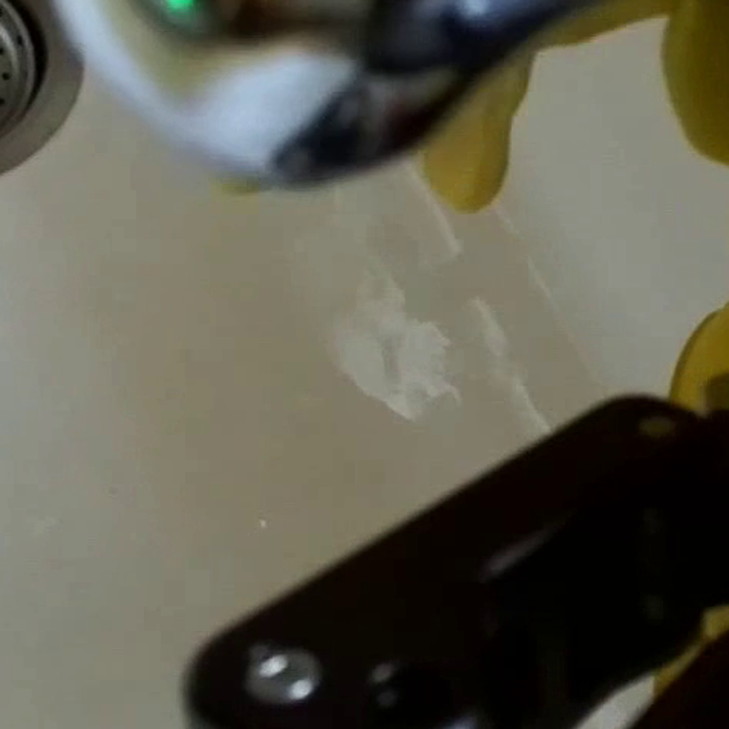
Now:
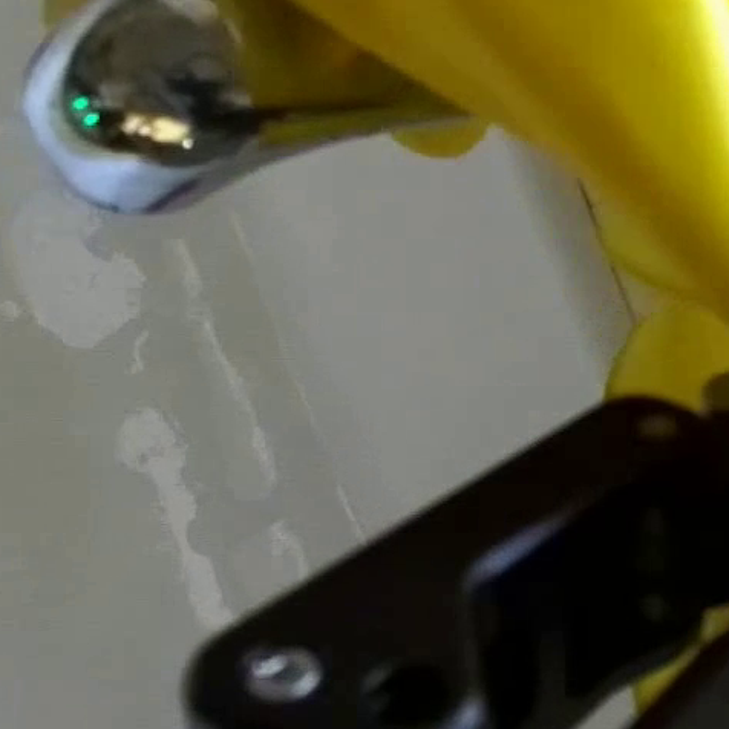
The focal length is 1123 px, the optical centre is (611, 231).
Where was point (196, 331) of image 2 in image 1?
[508, 393]
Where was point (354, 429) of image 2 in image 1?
hidden
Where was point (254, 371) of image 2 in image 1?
hidden
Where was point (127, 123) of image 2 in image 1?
out of view
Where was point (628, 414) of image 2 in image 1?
on the gripper
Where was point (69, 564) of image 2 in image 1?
hidden
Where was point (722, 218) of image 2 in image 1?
moved
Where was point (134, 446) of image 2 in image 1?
hidden
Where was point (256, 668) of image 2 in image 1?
on the gripper
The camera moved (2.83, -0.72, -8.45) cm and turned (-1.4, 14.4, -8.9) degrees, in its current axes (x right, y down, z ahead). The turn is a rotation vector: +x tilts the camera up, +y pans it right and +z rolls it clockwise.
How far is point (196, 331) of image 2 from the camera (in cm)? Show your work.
In image 1: (508, 393)
Lens distortion: small
Corrected for the turn = (508, 393) rotated by (1.4, -14.4, 8.9) degrees = (188, 332)
Disparity in x = 188 - 196 = -8 px, too small to triangulate
Estimated depth ≈ 49.9 cm
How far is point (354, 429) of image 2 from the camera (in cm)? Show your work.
In image 1: hidden, so can't triangulate
Estimated depth ≈ 52.4 cm
